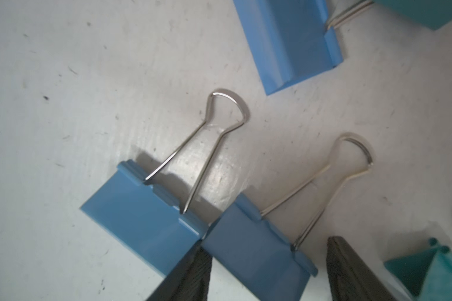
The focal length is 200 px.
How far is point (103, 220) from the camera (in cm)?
8.9
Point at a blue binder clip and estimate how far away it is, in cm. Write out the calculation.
Location: (133, 207)
Endpoints: (122, 243), (245, 105)
Apparent size = sqrt((245 - 122)^2 + (243 - 105)^2) = 185 px
Real size ≈ 8.0 cm
Depth = focal length * real size / apparent size = 200 * 8.0 / 185 = 8.6 cm
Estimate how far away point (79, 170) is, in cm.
10.2
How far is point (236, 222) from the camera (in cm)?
8.9
